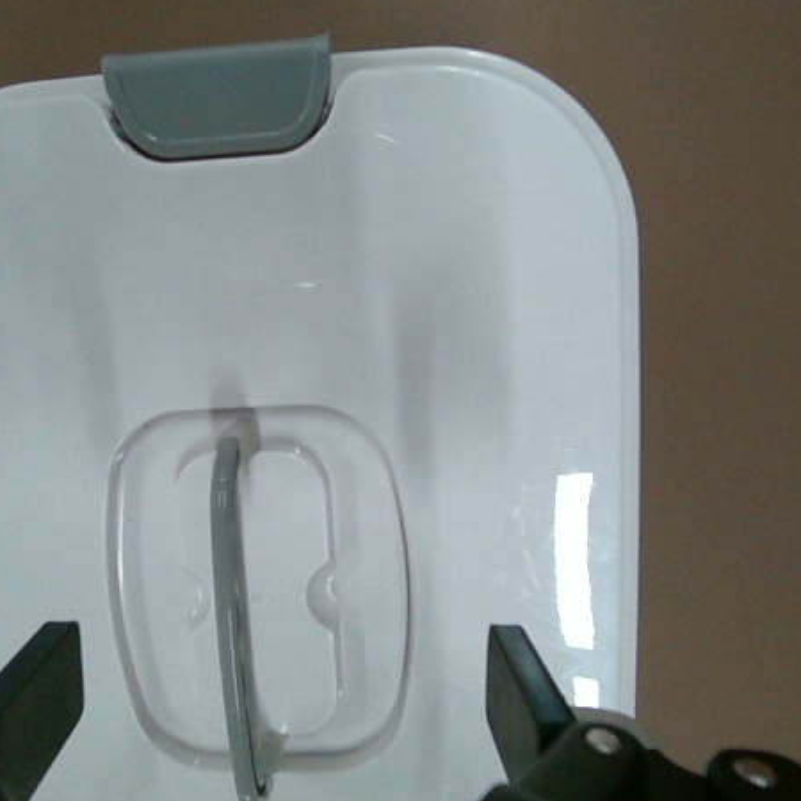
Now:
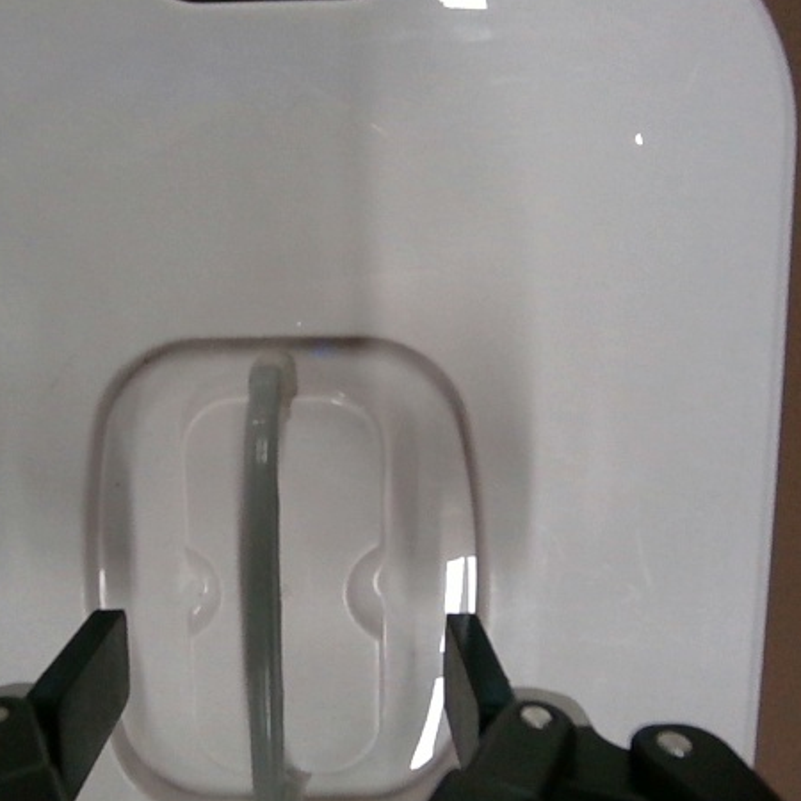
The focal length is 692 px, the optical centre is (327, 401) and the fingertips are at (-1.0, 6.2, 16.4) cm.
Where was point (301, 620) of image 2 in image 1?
[271, 620]
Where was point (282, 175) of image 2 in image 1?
[240, 289]
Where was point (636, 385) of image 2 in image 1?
[518, 435]
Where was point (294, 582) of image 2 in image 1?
[263, 592]
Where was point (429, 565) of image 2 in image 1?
[371, 575]
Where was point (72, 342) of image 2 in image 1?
[90, 416]
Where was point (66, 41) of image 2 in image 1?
[72, 194]
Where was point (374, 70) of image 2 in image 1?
[305, 206]
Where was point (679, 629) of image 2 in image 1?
[562, 619]
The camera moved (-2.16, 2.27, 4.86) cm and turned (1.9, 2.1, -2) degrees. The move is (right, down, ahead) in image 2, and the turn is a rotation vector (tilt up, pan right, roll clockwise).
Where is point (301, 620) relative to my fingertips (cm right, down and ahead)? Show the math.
In image 1: (271, 620)
Lens distortion: small
Corrected for the turn = (271, 620) rotated by (-1.9, -2.1, 2) degrees = (236, 644)
Parallax in x = 236 - 301 = -65 px
Pixels from centre = 236 - 327 = -91 px
Depth = (focal length * move right - pixels from centre * move ahead) / parallax = (692 * (-2.16) - (-91) * 4.86) / (-65) = (-1494.72 - (-442.26)) / (-65) = -1052.46 / (-65) = 16.2 cm
Right of the camera = (x - centre x) * depth / focal length = (301 - 327) * 16.2 / 692 = -0.6 cm
Down from the camera = (y - centre y) * depth / focal length = (620 - 401) * 16.2 / 692 = 5.1 cm
Offset = (right, down, depth) - fingertips = (-0.6, 5.1, 16.2) - (-1.0, 6.2, 16.4) = (0.4, -1.1, -0.2) cm
Between the fingers? maybe
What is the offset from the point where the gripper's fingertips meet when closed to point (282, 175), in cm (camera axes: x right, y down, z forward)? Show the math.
In image 1: (240, 289)
Lens distortion: small
Corrected for the turn = (240, 289) rotated by (-1.9, -2.1, 2) degrees = (218, 309)
Parallax in y = 309 - 175 = 134 px
Pixels from centre = 309 - 401 = -92 px
Depth = (focal length * move down - pixels from centre * move ahead) / parallax = (692 * 2.27 - (-92) * 4.86) / 134 = (1570.84 - (-447.12)) / 134 = 2017.96 / 134 = 15.1 cm
Right of the camera = (x - centre x) * depth / focal length = (282 - 327) * 15.1 / 692 = -1.0 cm
Down from the camera = (y - centre y) * depth / focal length = (175 - 401) * 15.1 / 692 = -4.9 cm
Offset = (right, down, depth) - fingertips = (-1.0, -4.9, 15.1) - (-1.0, 6.2, 16.4) = (0.0, -11.1, -1.3) cm
Between the fingers? no
